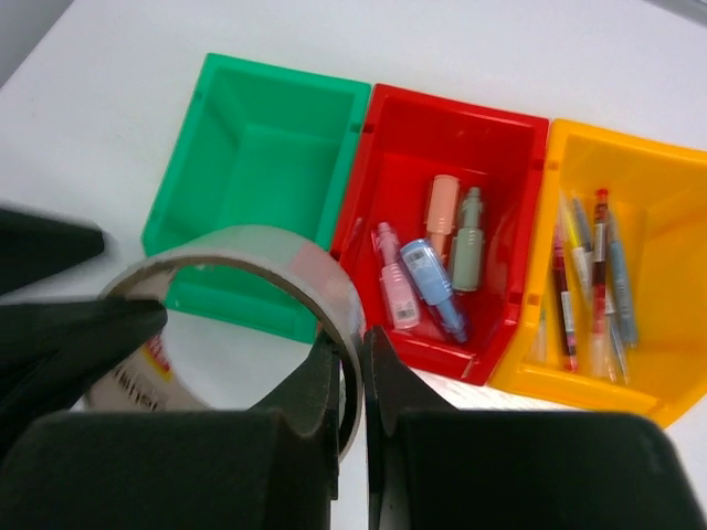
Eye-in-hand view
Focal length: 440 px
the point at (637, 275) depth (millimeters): 330
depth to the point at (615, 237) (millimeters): 328
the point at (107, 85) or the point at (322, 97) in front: point at (322, 97)
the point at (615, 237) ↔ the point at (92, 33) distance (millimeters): 492
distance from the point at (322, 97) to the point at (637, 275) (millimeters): 271
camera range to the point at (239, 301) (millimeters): 302
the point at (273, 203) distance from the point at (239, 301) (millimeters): 95
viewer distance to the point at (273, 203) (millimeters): 356
